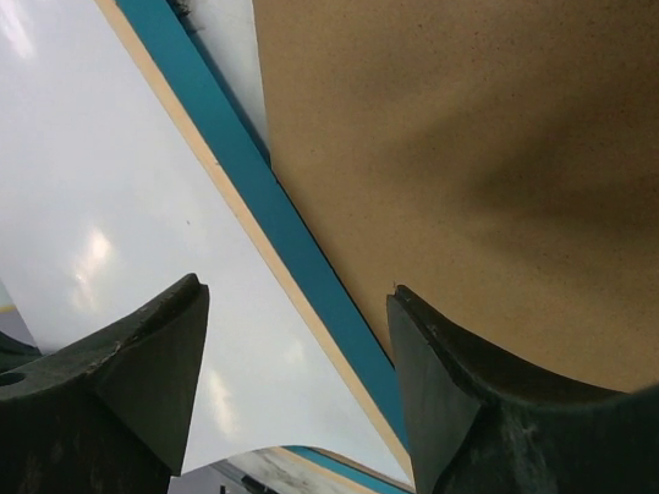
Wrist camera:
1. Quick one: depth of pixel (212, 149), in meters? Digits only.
0.195
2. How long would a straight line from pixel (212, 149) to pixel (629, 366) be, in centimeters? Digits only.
16.9
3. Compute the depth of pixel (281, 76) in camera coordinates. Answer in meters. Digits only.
0.176
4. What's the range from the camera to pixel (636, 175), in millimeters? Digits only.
120
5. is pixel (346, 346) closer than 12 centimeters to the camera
nope
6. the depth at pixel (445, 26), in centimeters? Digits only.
12.7
